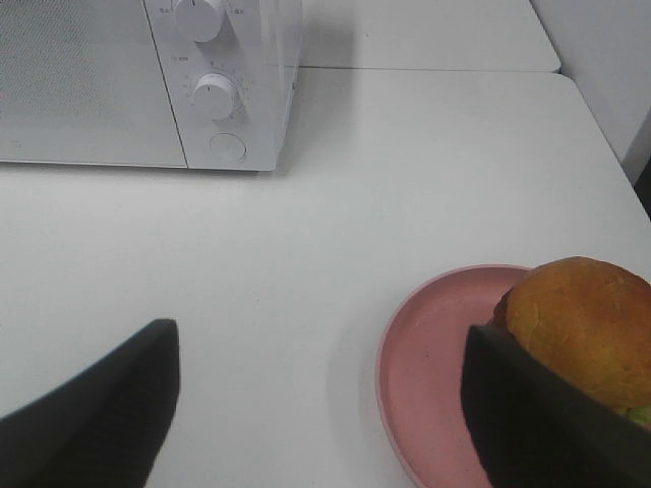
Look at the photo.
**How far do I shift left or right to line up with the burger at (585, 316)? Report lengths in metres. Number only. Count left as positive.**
-0.15

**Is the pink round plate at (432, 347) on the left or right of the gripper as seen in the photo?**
right

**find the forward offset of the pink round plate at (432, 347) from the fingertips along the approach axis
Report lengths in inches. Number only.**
9

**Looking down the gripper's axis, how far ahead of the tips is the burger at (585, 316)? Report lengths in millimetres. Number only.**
143

